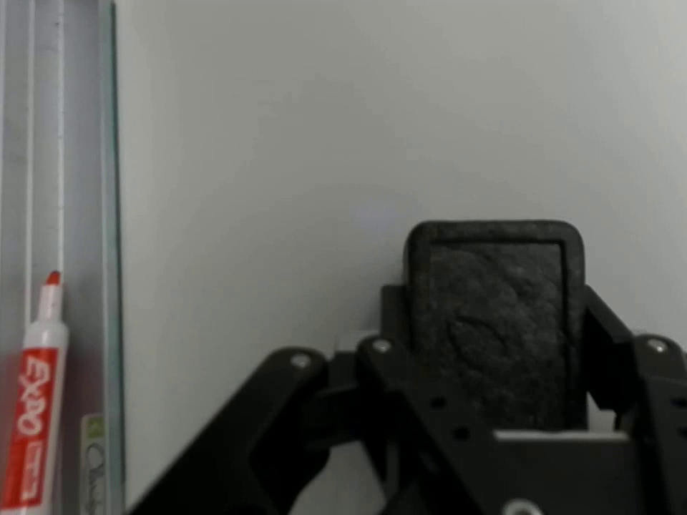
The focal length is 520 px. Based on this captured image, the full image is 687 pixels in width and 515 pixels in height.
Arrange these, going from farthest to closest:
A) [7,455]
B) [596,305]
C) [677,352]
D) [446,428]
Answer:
[7,455], [596,305], [677,352], [446,428]

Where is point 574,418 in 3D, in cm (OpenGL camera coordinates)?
(6.2, -4.3, -13.7)

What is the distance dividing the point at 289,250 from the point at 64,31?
0.608ft

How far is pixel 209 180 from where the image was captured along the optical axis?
25.1 cm

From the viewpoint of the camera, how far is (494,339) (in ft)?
0.463

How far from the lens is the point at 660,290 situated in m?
0.186

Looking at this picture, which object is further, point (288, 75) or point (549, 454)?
point (288, 75)

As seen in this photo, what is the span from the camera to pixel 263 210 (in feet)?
0.785

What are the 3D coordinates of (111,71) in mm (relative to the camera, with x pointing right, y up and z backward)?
(-118, 95, -279)

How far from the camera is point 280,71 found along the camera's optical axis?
24.5cm

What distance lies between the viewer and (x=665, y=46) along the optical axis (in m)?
0.198

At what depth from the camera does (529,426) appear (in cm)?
13.7

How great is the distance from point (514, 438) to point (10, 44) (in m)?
0.292

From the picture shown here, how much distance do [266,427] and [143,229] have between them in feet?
0.623

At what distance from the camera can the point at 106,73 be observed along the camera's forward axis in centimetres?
27.9

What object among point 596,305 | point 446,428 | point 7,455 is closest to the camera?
point 446,428

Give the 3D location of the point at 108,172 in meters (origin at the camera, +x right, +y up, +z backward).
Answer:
(-0.114, 0.041, -0.267)

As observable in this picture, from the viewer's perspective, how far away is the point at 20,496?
0.220m

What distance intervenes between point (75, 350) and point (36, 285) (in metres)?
0.035

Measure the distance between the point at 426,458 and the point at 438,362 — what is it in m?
0.059

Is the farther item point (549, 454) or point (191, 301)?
point (191, 301)

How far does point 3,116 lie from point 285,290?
155 millimetres
